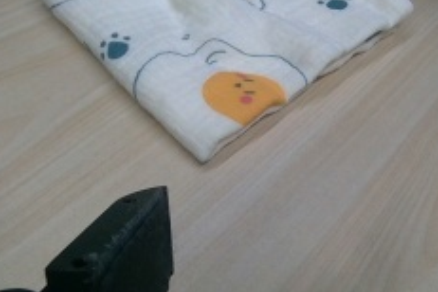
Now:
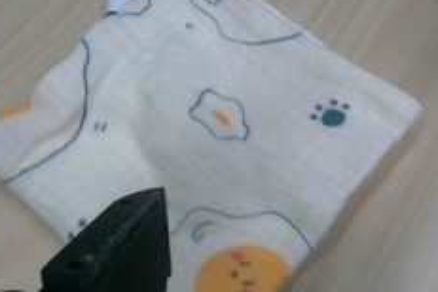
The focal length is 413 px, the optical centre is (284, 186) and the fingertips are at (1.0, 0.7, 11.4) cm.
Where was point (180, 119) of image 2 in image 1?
out of view
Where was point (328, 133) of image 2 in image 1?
[332, 13]
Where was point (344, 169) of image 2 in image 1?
[342, 35]
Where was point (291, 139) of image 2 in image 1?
[300, 13]
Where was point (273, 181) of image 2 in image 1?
[281, 32]
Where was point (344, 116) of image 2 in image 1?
[346, 4]
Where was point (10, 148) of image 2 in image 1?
out of view
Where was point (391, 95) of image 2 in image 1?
out of view
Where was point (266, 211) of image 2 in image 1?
[272, 54]
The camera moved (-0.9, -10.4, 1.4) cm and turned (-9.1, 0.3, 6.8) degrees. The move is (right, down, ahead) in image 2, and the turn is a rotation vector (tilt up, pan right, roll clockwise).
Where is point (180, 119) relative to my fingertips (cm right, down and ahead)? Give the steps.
Match in image 1: out of view, so can't triangulate
Estimated depth ≈ 17.9 cm
Right of the camera = (x - centre x) · depth / focal length = (180 - 284) · 17.9 / 413 = -4.5 cm
Down from the camera = (y - centre y) · depth / focal length = (119 - 186) · 17.9 / 413 = -2.9 cm
From the fingertips = (right, down, depth) - fingertips = (-4.5, -2.9, 17.9) - (1.0, 0.7, 11.4) = (-5.5, -3.6, 6.5) cm
Would closing now pinch that exact spot? no
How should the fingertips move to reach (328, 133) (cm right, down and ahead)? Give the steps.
Match in image 1: (332, 13)
Lens distortion: small
Corrected for the turn = (332, 13) rotated by (9.1, -0.3, -6.8) degrees = (307, -75)
Parallax in y = -75 - 133 = -208 px
Pixels from centre = -75 - 186 = -261 px
Depth = (focal length · move down - pixels from centre · move ahead) / parallax = (413 · (-10.4) - (-261) · 1.4) / (-208) = (-4295.2 - (-365.4)) / (-208) = -3929.8 / (-208) = 18.9 cm
Right of the camera = (x - centre x) · depth / focal length = (328 - 284) · 18.9 / 413 = 2.0 cm
Down from the camera = (y - centre y) · depth / focal length = (133 - 186) · 18.9 / 413 = -2.4 cm
From the fingertips = (right, down, depth) - fingertips = (2.0, -2.4, 18.9) - (1.0, 0.7, 11.4) = (1.0, -3.1, 7.5) cm
Would closing now pinch that exact spot? no
